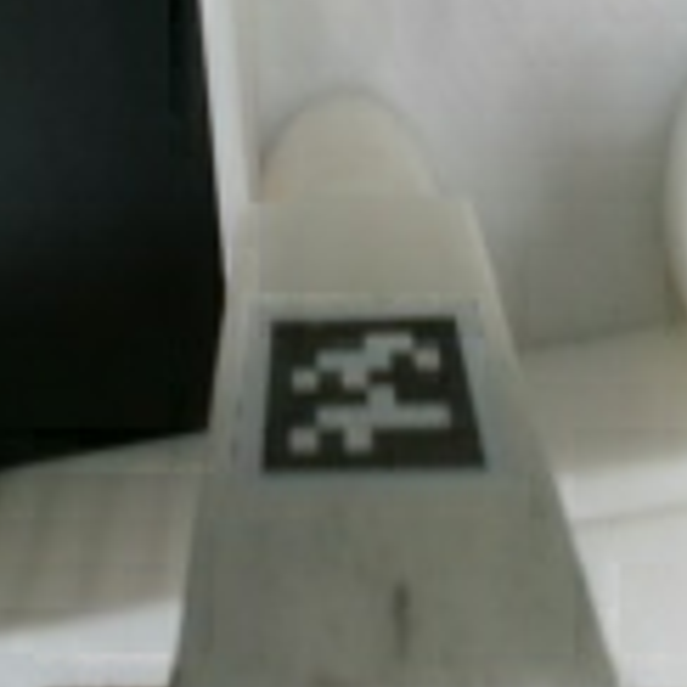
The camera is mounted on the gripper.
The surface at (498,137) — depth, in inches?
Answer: 5.8
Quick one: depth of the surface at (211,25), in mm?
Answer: 114
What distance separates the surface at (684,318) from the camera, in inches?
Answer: 6.1
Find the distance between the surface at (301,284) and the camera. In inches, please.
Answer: 3.8
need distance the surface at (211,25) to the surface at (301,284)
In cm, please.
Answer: 3.0
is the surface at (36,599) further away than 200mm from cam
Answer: No.
